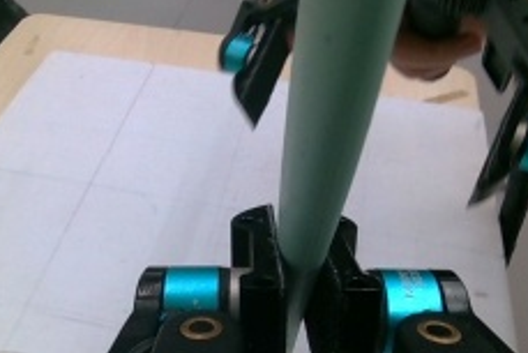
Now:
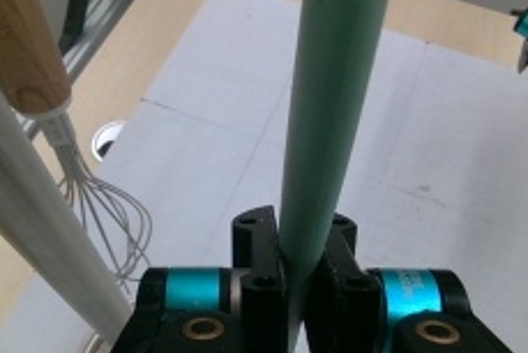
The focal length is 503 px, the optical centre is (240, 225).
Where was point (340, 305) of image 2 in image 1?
on the gripper
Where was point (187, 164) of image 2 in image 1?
[11, 219]
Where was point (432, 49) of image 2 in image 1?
hidden
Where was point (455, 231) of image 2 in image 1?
hidden
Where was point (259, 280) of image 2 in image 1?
on the gripper
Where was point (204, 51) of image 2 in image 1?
[34, 112]
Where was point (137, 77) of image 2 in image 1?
out of view
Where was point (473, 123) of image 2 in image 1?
hidden
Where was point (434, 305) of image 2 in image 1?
on the gripper
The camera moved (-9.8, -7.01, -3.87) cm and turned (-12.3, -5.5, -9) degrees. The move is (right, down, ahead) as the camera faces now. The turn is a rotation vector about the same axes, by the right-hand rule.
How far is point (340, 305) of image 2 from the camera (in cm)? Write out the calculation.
In image 1: it moves with the camera, so can't triangulate
Estimated depth ≈ 8.4 cm
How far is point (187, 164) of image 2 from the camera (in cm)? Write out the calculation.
In image 1: (11, 219)
Lens distortion: small
Without the rotation = (11, 219) rotated by (12.3, 5.5, 9) degrees = (73, 79)
Disparity in x = 73 - 187 = -114 px
Pixels from centre = 73 - 240 = -167 px
Depth = (focal length · move right - pixels from centre · move ahead) / disparity = (503 · (-9.8) - (-167) · (-3.87)) / (-114) = (-4929.4 - 646.29) / (-114) = -5575.69 / (-114) = 48.9 cm
